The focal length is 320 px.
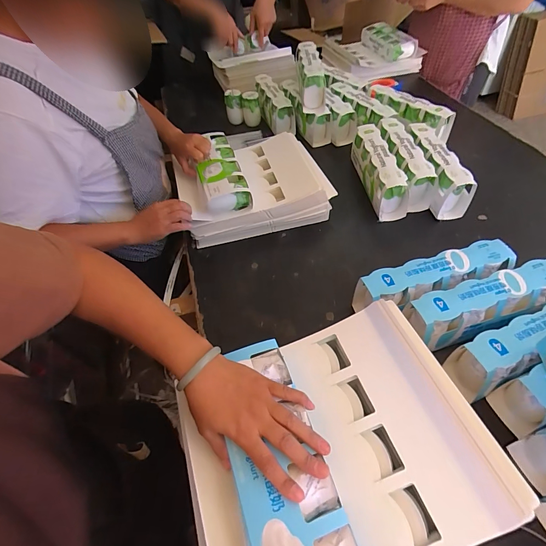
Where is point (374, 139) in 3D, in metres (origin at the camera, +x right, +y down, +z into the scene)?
(0.251, -0.329, 0.797)

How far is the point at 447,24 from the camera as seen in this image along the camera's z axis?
3.636ft

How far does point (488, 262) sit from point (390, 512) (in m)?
0.41

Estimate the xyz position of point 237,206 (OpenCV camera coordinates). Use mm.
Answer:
(-77, -145, 708)

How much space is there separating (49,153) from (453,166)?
2.573 feet

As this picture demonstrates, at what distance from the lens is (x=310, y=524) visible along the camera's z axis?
0.30 meters

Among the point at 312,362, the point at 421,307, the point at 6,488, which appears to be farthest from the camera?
the point at 421,307

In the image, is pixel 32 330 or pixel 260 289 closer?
pixel 32 330

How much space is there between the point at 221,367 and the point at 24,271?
0.706ft

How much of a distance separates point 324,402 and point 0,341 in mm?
358

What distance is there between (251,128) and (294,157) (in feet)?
1.09

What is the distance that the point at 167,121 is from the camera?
0.80 metres

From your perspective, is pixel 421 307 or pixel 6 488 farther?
pixel 421 307

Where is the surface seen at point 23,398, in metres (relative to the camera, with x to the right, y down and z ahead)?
(-0.212, 0.107, 0.275)

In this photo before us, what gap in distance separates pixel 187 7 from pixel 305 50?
0.54 meters

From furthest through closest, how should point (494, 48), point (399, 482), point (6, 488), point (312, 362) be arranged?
point (494, 48) > point (312, 362) > point (399, 482) > point (6, 488)

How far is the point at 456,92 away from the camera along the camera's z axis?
4.066 feet

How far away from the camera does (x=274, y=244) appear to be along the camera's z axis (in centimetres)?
74.2

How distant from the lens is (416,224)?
0.75m

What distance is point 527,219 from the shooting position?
0.75 meters

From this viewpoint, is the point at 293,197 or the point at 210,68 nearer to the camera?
the point at 293,197

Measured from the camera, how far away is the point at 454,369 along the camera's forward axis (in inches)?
20.70

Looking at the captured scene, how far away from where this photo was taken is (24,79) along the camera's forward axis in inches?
18.61
